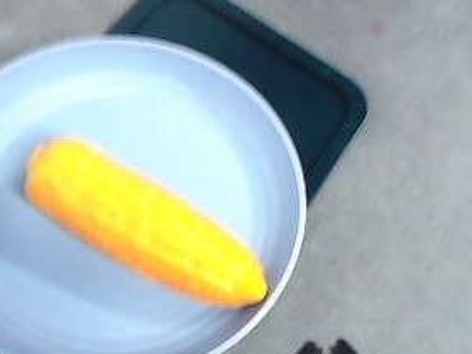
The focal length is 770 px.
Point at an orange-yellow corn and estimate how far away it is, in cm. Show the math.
Position in the image: (105, 202)
Opposite edges: (31, 159), (262, 297)
Span in the image = sqrt((262 - 31)^2 + (297 - 159)^2) = 269 px
Real span ≈ 13.9 cm
Distance = focal length * real span / span in the image = 770 * 13.9 / 269 = 39.8 cm
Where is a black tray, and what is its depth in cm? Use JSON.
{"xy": [317, 100], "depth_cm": 49.9}
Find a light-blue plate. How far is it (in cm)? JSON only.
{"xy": [61, 310], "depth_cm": 40.9}
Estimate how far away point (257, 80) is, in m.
0.497
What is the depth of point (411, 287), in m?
0.462
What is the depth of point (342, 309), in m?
0.447
